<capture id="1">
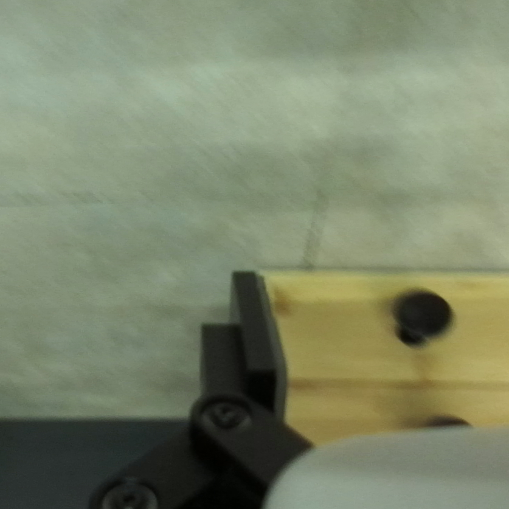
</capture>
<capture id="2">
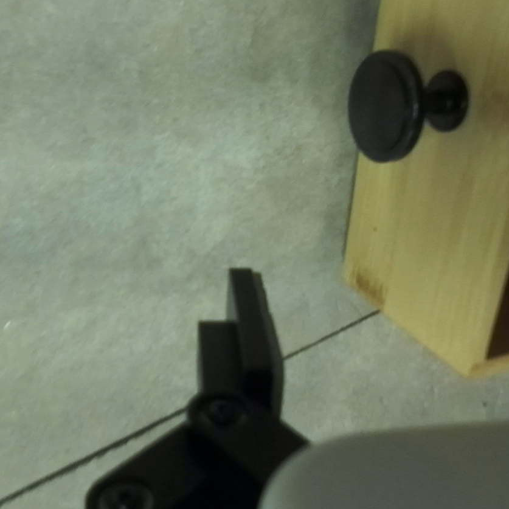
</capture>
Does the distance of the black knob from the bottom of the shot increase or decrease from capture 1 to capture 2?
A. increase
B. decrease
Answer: A
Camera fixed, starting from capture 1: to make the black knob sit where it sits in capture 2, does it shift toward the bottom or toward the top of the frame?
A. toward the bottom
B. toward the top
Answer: B
